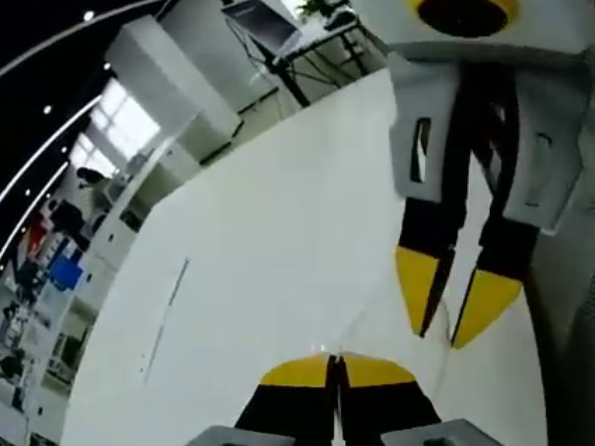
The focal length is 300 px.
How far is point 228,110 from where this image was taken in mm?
4517

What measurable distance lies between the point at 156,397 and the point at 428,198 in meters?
0.506

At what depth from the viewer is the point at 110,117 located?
4486 mm

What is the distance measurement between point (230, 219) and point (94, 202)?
391.4 cm

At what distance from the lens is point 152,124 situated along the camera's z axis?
4538mm

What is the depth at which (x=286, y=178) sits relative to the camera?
575 millimetres

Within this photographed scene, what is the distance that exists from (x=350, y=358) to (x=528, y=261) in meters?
0.079

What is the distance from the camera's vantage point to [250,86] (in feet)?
15.115

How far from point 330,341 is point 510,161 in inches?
9.69

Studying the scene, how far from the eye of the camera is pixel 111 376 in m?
0.545

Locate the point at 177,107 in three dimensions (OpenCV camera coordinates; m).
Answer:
(-1.895, -1.759, 4.100)

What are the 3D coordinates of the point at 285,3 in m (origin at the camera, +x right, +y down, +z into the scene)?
(-0.262, -3.109, 3.395)

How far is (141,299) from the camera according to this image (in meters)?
0.683

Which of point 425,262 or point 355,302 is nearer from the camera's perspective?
point 425,262

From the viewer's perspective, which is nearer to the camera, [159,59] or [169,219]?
[169,219]

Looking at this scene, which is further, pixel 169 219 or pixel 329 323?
pixel 169 219

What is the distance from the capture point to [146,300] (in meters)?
0.654

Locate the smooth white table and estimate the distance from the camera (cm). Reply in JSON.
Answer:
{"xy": [251, 258], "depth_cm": 47.2}
